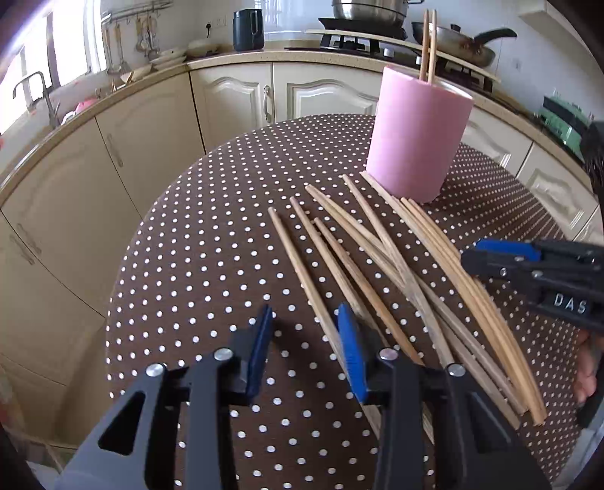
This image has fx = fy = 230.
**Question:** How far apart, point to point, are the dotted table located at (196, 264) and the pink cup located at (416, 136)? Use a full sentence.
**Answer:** The dotted table located at (196, 264) and the pink cup located at (416, 136) are 0.190 m apart.

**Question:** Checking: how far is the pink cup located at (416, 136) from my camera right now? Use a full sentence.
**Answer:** From where the picture was taken, the pink cup located at (416, 136) is about 0.147 m away.

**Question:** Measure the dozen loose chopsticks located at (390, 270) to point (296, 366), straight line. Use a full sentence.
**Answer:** distance from the dozen loose chopsticks located at (390, 270) to point (296, 366) is roughly 0.086 m

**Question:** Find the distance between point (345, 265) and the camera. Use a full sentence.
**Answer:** From the lens, point (345, 265) is about 0.151 m away.

